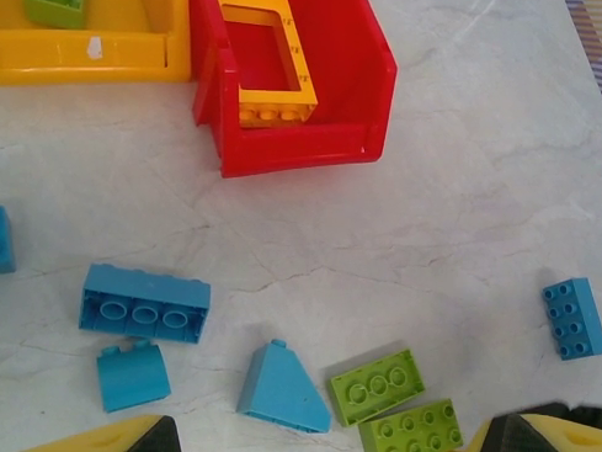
Operator: Turn this picture upside down. Is the blue slope then on the left or right of the lone blue brick @ 573,317?
Robot: right
Operator: If a depth cutoff kept only the closer of the blue slope and the lone blue brick @ 573,317, would the blue slope be cut out?
Robot: no
Operator: Suppose the robot spins its wrist half a turn around the camera's viewing axis. Would the lone blue brick @ 573,317 then appear right or left of the blue slope?
Robot: left
Operator: Suppose the lone blue brick @ 573,317 and the blue slope were aligned directly in front of the lens, one behind the other. Which would be hidden, the lone blue brick @ 573,317 or the blue slope?
Robot: the lone blue brick
Operator: If the photo were rotated 90 degrees clockwise, which would be further left: the lone blue brick @ 573,317 or the blue slope?
Robot: the blue slope
